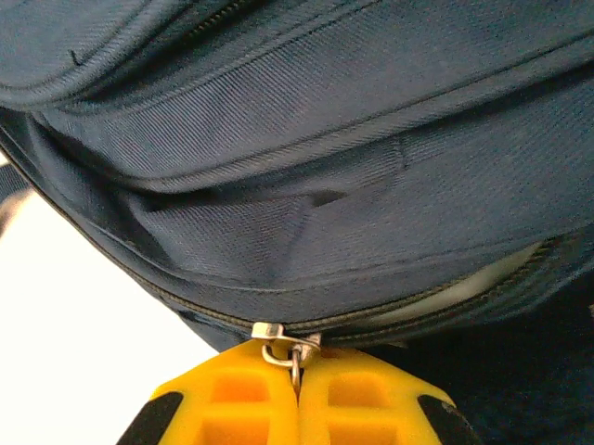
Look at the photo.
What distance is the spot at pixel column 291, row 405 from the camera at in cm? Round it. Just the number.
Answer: 6
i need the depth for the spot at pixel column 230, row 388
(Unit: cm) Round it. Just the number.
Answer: 7
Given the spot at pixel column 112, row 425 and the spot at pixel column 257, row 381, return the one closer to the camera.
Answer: spot at pixel column 257, row 381
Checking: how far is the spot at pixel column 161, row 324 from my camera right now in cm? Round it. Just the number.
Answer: 17
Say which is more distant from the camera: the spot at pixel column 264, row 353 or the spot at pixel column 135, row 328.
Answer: spot at pixel column 135, row 328
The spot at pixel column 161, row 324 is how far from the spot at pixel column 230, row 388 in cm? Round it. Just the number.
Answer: 11
